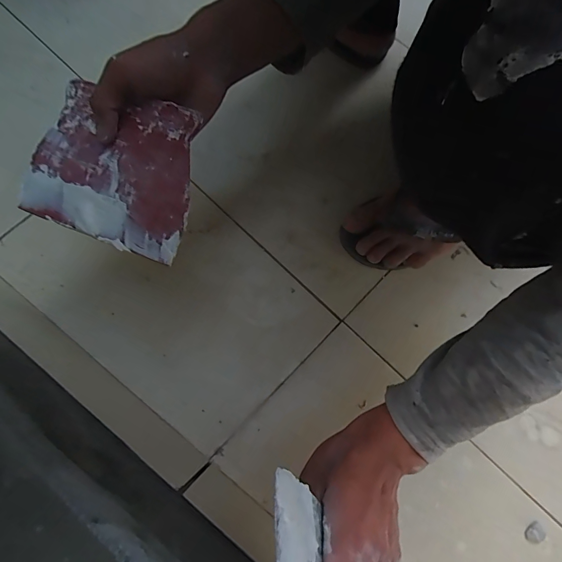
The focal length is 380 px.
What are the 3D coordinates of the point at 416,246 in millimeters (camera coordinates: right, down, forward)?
(168, -43, 469)

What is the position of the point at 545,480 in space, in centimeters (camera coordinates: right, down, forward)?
(29.6, 22.4, 42.5)

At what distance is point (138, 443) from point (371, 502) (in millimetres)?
282

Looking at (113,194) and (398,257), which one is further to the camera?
(398,257)

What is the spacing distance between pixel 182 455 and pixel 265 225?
29.8cm

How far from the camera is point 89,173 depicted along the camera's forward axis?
33.2 centimetres

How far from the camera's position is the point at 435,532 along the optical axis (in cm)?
41.3

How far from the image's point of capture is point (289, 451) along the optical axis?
43.3 centimetres

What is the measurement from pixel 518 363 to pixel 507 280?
0.25 m

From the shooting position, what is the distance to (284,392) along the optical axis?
1.489 feet

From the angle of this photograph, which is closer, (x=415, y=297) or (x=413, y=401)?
(x=413, y=401)

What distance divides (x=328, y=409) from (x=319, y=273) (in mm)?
170

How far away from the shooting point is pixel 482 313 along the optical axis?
18.90 inches

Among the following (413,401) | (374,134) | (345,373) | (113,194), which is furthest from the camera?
(374,134)

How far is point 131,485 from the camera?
25.9 cm

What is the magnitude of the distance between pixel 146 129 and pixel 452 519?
1.653ft

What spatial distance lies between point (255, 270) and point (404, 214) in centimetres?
20.2

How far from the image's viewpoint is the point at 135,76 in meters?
0.31

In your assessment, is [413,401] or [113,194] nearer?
[413,401]

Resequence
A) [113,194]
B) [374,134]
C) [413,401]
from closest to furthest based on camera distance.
[413,401]
[113,194]
[374,134]

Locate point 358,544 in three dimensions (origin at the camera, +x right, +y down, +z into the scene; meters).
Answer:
(0.048, 0.163, 0.234)

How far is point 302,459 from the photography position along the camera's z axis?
432 mm

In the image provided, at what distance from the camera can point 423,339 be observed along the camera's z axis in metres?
0.47
